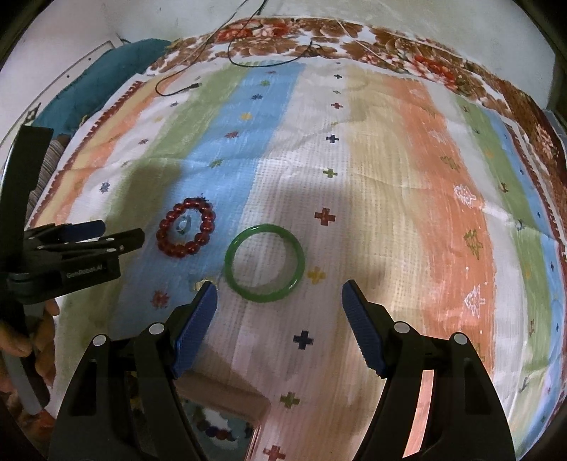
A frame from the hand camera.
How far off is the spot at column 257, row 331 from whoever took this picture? 16.9 centimeters
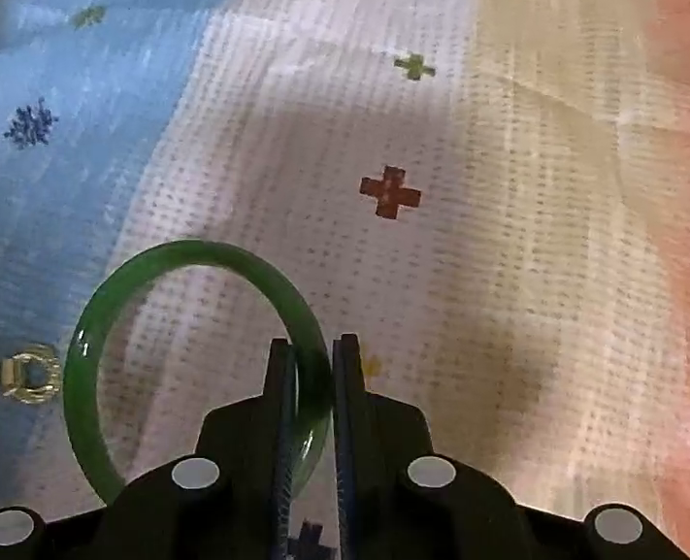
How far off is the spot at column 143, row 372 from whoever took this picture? 17.3 centimeters
